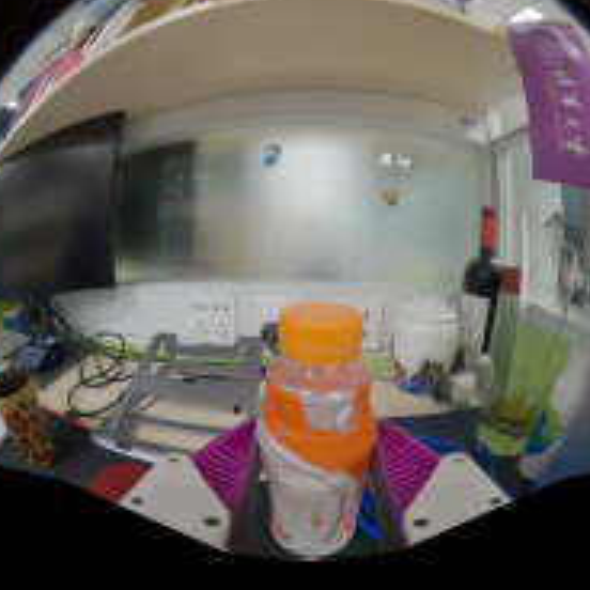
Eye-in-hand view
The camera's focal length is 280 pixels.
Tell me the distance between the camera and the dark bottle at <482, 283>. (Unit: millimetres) From the lens, the dark bottle at <482, 283> is about 337 mm away.
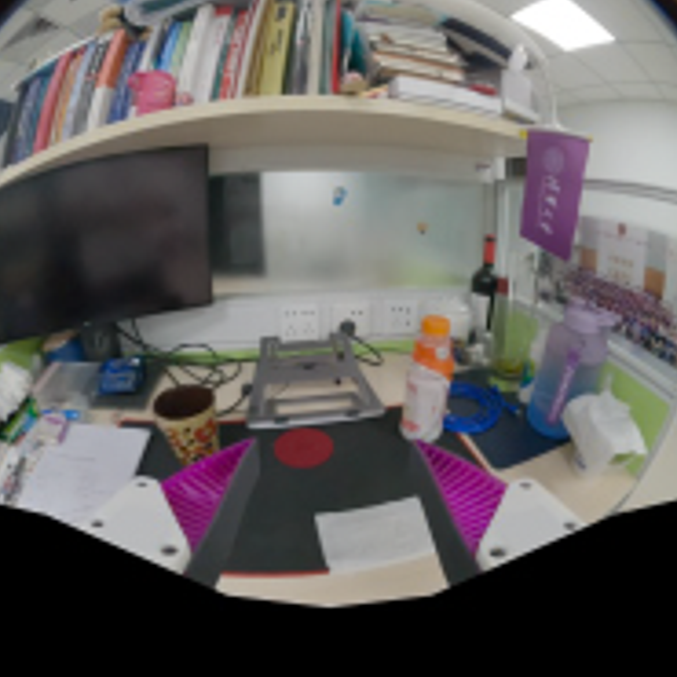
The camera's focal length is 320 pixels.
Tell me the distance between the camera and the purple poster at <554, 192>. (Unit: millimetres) From the lens, the purple poster at <554, 192> is about 365 mm away.
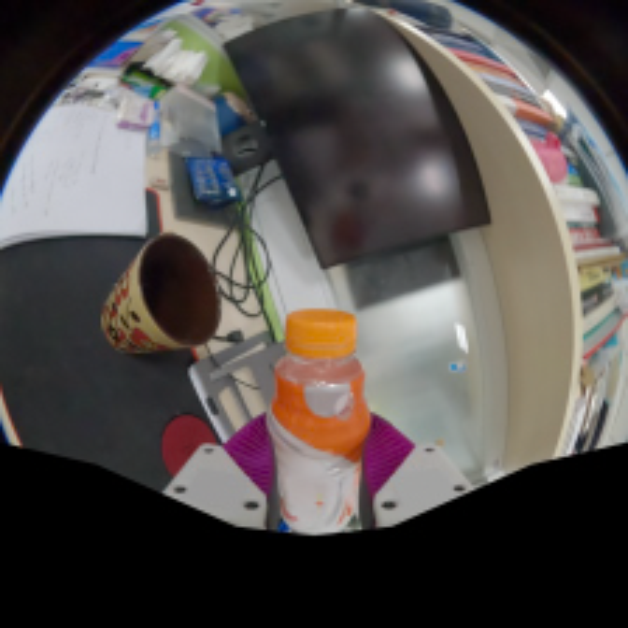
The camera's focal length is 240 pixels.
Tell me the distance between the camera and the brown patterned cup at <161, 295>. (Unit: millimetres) From the lens, the brown patterned cup at <161, 295> is about 208 mm away.
